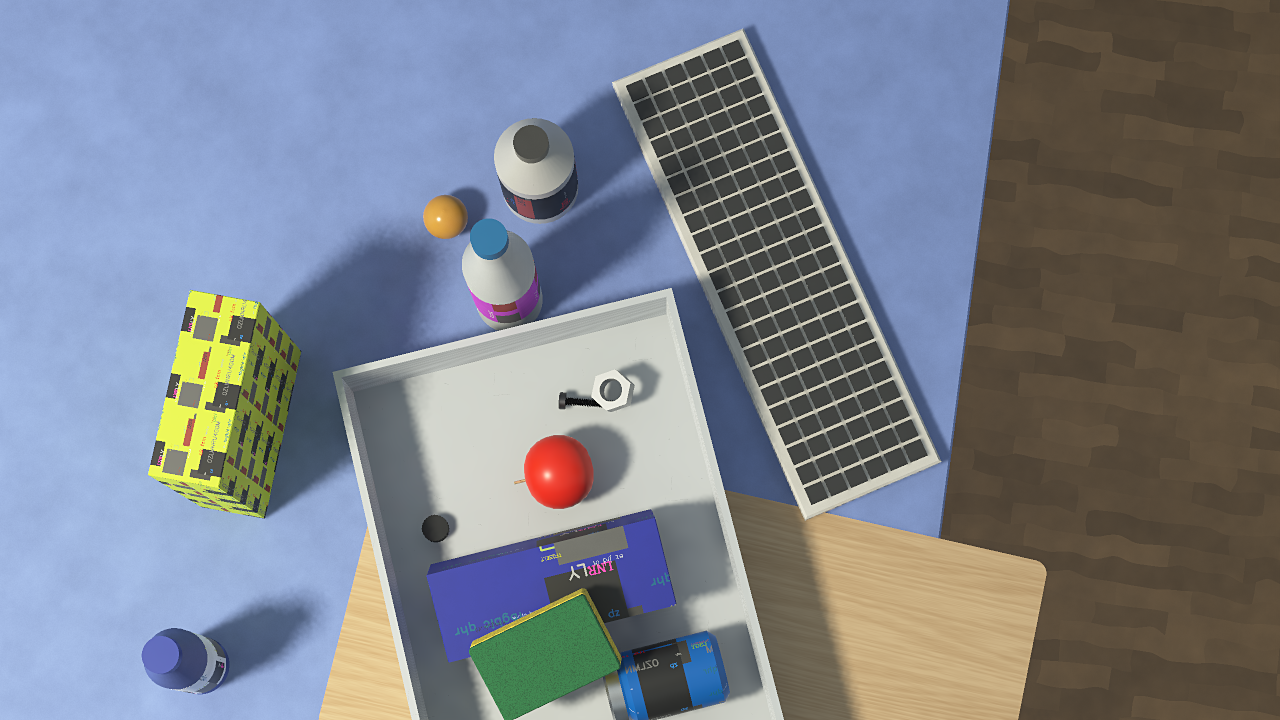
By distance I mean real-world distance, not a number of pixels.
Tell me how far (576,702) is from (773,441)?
0.933 ft

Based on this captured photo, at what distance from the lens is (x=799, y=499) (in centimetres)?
193.9

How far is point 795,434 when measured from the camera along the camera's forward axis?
1.947 m

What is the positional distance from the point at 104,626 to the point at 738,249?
648 millimetres

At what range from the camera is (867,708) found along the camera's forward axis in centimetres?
191.8

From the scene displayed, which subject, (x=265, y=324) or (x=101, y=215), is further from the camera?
(x=101, y=215)

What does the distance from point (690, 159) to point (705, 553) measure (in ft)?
1.161

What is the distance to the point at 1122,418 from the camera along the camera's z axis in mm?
2877

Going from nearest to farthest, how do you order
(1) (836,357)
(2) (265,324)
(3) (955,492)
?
(2) (265,324)
(1) (836,357)
(3) (955,492)

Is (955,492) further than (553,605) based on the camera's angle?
Yes

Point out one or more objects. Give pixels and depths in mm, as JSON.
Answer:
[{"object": "box", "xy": [549, 575], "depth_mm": 1865}, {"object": "bolt", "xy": [576, 401], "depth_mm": 1959}]

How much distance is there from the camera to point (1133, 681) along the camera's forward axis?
281.2 cm

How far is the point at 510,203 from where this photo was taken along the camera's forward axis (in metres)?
1.975

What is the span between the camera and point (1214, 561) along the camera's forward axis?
2.840 meters

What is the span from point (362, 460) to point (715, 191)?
1.302 ft

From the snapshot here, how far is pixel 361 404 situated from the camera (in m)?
1.972

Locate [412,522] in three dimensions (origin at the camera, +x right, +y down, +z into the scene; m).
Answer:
(-0.200, 0.143, 1.951)

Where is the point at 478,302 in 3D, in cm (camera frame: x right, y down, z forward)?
(-13.8, -4.9, 189.8)
